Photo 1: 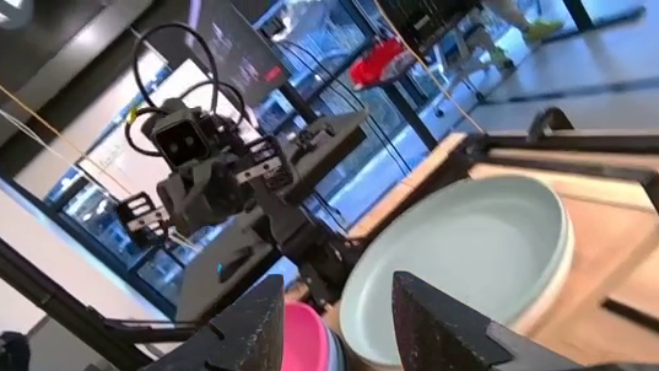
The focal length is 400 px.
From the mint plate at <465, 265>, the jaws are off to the left as seen in the photo.
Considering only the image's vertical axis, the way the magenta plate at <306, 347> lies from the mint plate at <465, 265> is down.
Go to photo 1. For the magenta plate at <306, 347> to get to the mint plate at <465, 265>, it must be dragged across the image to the right.
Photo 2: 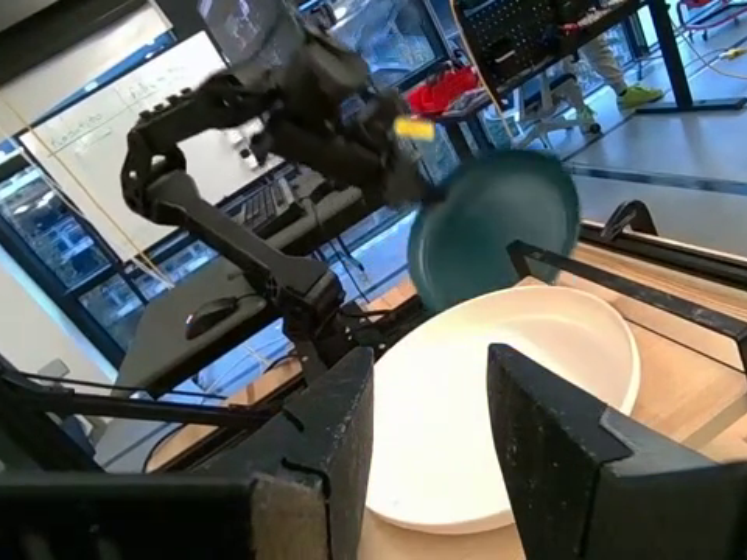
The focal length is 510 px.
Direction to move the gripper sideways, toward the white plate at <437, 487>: right.
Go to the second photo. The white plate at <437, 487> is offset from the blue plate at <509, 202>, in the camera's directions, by 10 centimeters to the left, 18 centimeters down and 24 centimeters back.
